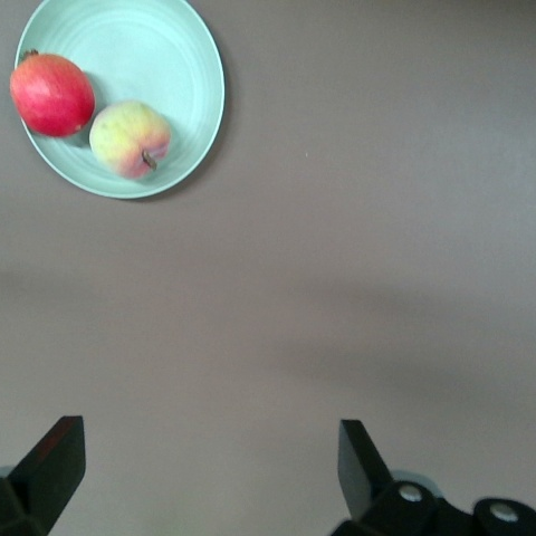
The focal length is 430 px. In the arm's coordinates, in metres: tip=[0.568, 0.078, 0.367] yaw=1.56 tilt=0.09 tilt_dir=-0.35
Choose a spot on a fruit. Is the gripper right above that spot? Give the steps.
Fruit: pixel (51, 92)
Where the gripper would land: (241, 258)
Gap right in the picture ≈ -0.182 m
Gap up in the picture ≈ 0.179 m
Picture right, in the arm's axes = (cos(yaw), sin(yaw)) = (cos(1.56), sin(1.56)) = (0.011, 1.000)
Picture up, in the arm's axes = (-sin(yaw), cos(yaw)) = (-1.000, 0.011)
Move = gap right × picture right + gap up × picture up = -0.182 × (0.011, 1.000) + 0.179 × (-1.000, 0.011) = (-0.181, -0.180) m
New position = tip + move = (0.568, 0.078) + (-0.181, -0.180) = (0.387, -0.102) m
Distance to move = √((-0.181)² + (-0.180)²) = 0.255 m
Lined up (within 0.02 m)? 0.255 ≥ 0.02, so no
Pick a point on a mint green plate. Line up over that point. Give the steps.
Mint green plate: pixel (147, 50)
Where the gripper would land: (241, 258)
Gap right in the picture ≈ -0.100 m
Gap up in the picture ≈ 0.233 m
Picture right, in the arm's axes = (cos(yaw), sin(yaw)) = (cos(1.56), sin(1.56)) = (0.011, 1.000)
Picture up, in the arm's axes = (-sin(yaw), cos(yaw)) = (-1.000, 0.011)
Move = gap right × picture right + gap up × picture up = -0.100 × (0.011, 1.000) + 0.233 × (-1.000, 0.011) = (-0.234, -0.097) m
New position = tip + move = (0.568, 0.078) + (-0.234, -0.097) = (0.334, -0.019) m
Distance to move = √((-0.234)² + (-0.097)²) = 0.253 m
Lined up before the move (within 0.02 m)? 0.253 ≥ 0.02, so no
